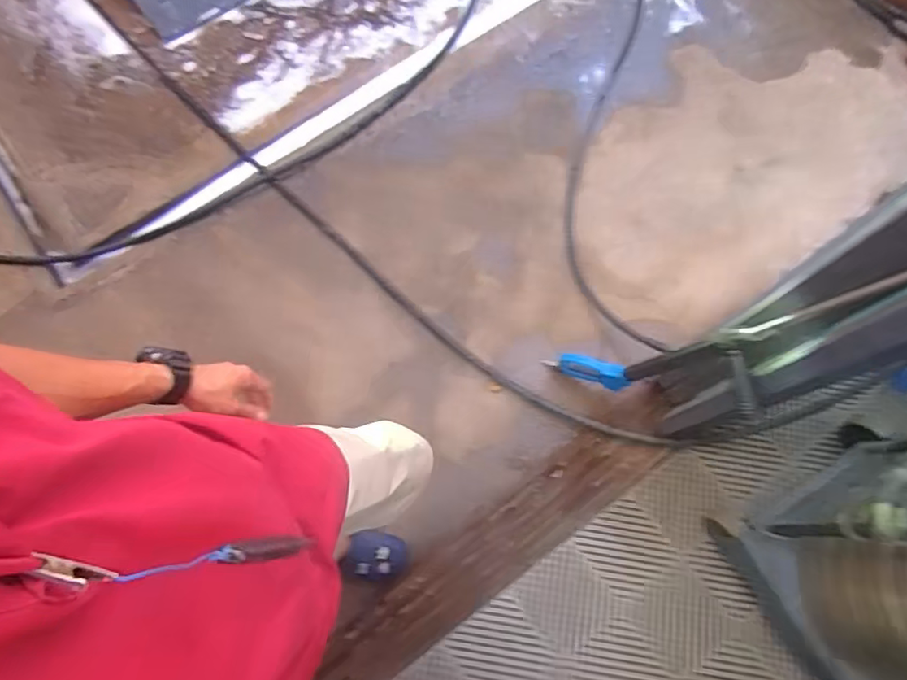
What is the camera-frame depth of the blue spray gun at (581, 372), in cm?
143.7
